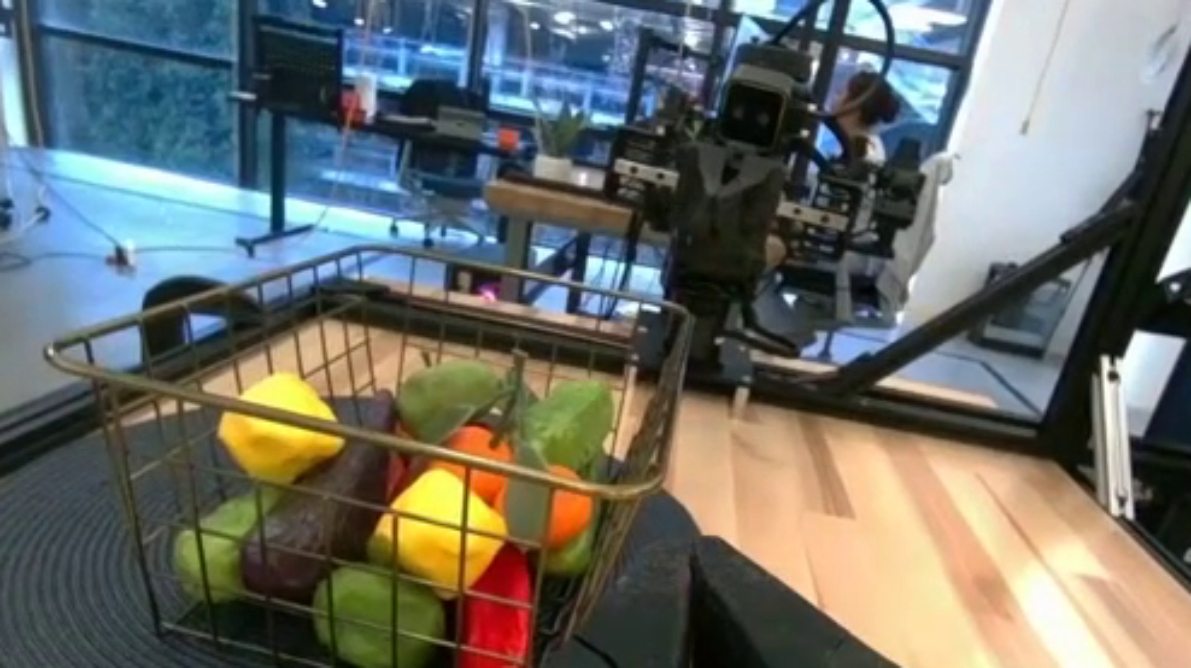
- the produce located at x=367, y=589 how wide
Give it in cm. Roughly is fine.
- About 5 cm
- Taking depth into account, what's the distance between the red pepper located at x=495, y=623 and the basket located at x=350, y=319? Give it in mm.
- About 536 mm
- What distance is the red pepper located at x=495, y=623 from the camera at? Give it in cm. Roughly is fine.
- About 32 cm
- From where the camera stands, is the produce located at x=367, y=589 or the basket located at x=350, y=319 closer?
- The produce
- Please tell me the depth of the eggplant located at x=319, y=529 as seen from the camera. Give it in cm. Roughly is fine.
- About 33 cm
